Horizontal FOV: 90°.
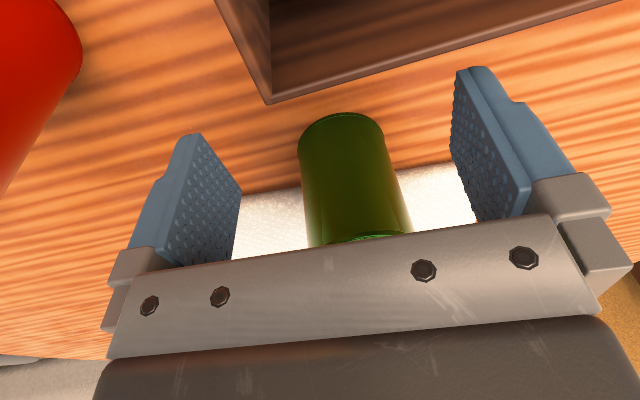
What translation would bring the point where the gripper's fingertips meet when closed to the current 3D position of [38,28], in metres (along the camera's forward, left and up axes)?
(-0.004, 0.114, 0.043)

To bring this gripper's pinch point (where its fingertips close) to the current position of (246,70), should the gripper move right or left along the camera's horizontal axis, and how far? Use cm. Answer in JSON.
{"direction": "left", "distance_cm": 4.3}

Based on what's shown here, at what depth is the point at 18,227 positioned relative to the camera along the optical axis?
256 mm

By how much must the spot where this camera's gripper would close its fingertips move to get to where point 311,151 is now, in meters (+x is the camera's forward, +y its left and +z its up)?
(0.065, 0.009, 0.006)

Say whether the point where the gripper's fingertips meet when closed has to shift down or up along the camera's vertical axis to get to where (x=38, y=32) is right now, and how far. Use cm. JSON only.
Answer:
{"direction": "up", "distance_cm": 4.1}

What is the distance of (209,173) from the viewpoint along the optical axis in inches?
4.92

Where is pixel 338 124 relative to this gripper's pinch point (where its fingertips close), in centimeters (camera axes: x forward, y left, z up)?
(6.5, -0.7, 2.2)

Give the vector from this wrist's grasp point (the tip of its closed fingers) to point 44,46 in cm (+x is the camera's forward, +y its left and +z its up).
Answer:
(-0.3, 11.3, 3.7)

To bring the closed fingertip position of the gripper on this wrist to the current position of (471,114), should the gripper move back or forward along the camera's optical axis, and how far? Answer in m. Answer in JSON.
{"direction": "back", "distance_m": 0.033}

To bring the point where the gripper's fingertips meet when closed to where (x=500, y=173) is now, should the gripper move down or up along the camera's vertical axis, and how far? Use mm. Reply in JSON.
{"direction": "down", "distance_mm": 17}

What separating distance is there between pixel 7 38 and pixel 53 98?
2.5 centimetres

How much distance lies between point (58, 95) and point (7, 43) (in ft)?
0.09

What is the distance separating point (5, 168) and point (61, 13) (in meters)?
0.08

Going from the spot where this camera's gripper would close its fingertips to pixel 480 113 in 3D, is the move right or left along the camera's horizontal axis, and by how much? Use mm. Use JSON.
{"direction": "right", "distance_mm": 42}

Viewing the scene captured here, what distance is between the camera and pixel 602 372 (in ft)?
0.15

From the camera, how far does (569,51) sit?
183 mm

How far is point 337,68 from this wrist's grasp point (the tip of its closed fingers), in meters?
0.05

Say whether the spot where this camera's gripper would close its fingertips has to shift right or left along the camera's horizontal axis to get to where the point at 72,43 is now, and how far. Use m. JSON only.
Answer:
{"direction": "left", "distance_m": 0.116}

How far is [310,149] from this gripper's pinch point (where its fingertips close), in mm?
68

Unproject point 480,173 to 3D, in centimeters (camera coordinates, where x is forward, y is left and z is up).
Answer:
(9.9, -5.0, 0.8)
